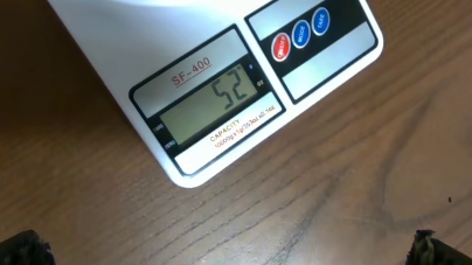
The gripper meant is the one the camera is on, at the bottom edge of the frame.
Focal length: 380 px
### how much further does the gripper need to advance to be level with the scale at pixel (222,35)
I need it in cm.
Approx. 12.6 centimetres

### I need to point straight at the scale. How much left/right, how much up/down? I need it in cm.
Left 0.5 centimetres, then up 2.7 centimetres

